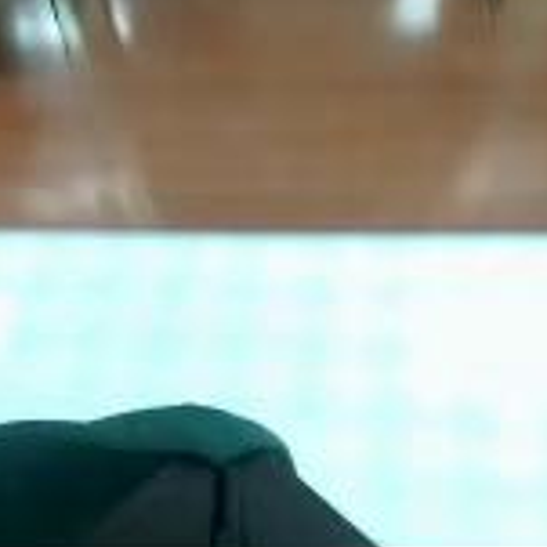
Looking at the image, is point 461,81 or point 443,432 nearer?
point 443,432

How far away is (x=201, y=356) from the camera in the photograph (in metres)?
0.845

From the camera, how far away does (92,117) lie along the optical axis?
109.3 centimetres

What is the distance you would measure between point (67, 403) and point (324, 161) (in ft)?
1.361

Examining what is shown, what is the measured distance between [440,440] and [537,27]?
63.0cm

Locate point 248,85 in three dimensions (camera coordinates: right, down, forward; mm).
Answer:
(-34, -249, 1103)

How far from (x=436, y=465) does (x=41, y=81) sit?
76.2 cm

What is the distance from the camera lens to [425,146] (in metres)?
0.997

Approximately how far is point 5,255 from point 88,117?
0.246 metres

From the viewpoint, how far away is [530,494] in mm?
727

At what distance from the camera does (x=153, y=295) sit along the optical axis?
89.8cm

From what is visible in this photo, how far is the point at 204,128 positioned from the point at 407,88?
0.261 m

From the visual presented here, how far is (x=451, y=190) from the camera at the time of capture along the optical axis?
94.7 centimetres

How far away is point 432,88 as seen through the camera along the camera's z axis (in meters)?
1.067

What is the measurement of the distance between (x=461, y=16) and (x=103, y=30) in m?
0.509

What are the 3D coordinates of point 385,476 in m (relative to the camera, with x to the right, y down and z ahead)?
(0.100, 0.182, 0.748)

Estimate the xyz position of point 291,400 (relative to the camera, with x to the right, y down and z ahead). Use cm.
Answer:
(1.7, 12.3, 80.8)

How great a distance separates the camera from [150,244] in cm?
94.1

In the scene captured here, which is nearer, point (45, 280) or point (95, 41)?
point (45, 280)

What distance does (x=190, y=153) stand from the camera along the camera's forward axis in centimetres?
102.7

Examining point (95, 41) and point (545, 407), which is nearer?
point (545, 407)
